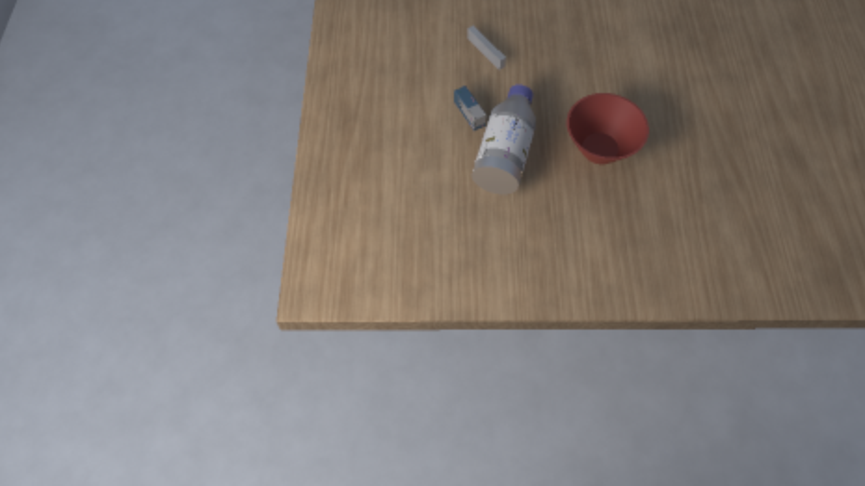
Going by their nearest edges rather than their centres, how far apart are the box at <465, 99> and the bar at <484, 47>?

6.5 centimetres

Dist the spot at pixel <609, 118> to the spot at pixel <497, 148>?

16.0 centimetres

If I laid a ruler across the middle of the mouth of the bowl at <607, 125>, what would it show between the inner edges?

9.0 centimetres

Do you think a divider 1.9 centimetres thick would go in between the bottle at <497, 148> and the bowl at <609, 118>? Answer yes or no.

Yes

